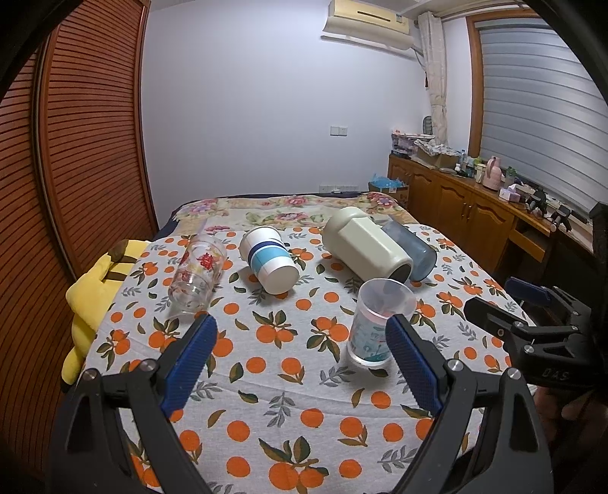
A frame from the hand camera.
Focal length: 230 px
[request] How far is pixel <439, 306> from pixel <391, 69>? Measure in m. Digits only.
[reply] 2.55
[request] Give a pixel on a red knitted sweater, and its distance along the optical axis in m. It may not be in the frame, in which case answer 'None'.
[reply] None
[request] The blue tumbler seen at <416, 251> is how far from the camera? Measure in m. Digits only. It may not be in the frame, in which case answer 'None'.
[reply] 0.33
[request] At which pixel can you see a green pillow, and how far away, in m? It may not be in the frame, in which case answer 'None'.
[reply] None
